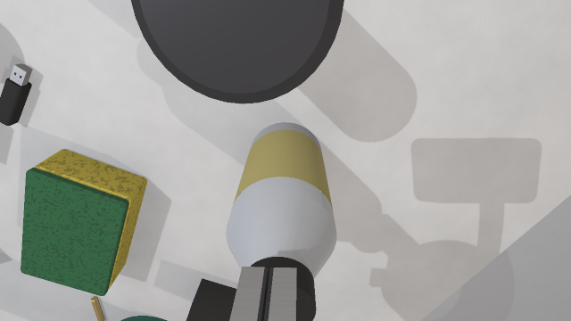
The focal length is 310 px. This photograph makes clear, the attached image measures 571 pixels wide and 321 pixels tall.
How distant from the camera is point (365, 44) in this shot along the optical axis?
0.663 ft

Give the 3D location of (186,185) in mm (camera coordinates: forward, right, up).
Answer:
(255, -82, -21)

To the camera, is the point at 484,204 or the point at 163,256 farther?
the point at 163,256

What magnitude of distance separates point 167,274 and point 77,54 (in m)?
0.20

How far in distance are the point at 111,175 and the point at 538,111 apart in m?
0.32

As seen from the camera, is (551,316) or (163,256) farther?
(551,316)

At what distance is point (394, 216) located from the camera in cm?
26.3

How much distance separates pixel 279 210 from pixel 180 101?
12.9cm

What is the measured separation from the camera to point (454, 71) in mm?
208

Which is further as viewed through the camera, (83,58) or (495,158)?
(495,158)

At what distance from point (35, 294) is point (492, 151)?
1.467ft

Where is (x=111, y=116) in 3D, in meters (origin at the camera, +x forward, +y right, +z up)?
(0.229, -0.129, 0.033)

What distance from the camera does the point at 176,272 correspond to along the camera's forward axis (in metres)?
0.30

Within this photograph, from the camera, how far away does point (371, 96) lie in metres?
0.22

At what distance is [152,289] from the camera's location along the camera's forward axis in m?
0.31

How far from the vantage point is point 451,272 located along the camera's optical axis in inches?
11.43

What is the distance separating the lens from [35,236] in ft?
0.77

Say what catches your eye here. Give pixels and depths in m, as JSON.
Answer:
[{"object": "sponge", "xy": [78, 221], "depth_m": 0.226}, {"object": "can", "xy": [240, 43], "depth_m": 0.077}, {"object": "bottle", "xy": [285, 209], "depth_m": 0.138}, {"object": "plug", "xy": [14, 94], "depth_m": 0.212}]
